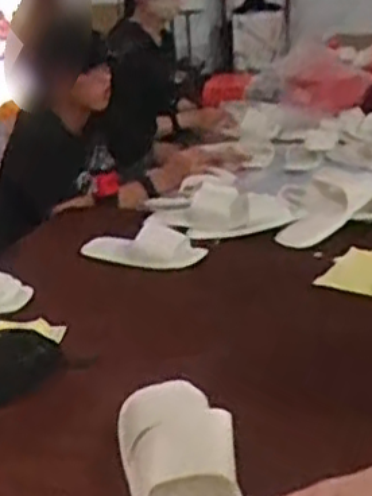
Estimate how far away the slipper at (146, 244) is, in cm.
155.2
